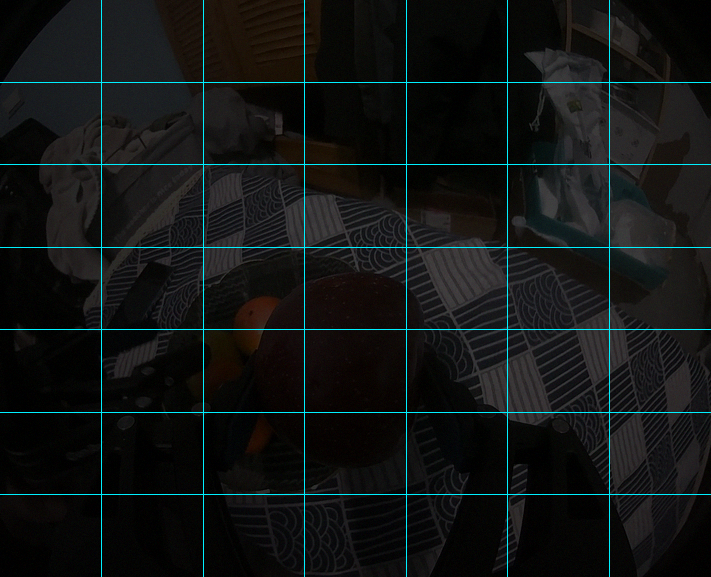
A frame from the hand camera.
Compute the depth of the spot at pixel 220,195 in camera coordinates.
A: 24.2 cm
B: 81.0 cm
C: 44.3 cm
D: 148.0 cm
C
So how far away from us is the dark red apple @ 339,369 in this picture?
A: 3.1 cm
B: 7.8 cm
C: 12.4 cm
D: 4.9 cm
B
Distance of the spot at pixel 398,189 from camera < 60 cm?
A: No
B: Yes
A
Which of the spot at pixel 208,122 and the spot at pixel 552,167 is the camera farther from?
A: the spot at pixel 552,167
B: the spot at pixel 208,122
B
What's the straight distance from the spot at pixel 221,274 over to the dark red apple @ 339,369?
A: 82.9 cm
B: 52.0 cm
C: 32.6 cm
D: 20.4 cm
C
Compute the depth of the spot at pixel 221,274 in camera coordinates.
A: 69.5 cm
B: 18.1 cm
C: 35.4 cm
C
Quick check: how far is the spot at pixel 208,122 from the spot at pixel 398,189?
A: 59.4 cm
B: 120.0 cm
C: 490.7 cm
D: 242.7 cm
A
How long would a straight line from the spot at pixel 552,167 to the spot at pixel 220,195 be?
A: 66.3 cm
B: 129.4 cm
A
